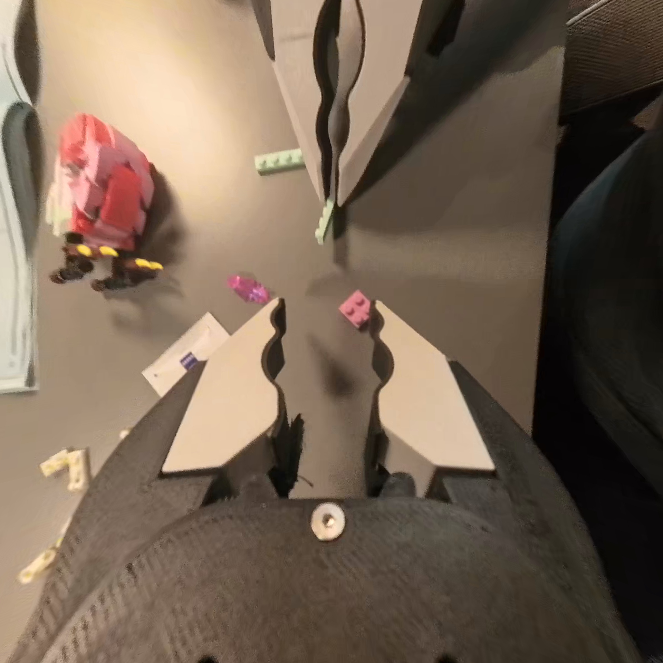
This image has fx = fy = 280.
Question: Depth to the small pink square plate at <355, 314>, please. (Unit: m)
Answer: The camera is 0.162m from the small pink square plate at <355, 314>.

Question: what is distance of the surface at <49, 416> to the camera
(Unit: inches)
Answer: About 6.9in.

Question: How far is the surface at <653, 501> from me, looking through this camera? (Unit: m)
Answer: Roughly 0.196m from the viewpoint.

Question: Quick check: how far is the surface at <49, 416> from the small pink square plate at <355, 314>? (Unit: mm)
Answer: About 202mm, straight-line.

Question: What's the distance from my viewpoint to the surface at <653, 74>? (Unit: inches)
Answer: It's 8.8in away.

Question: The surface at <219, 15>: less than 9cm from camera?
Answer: no

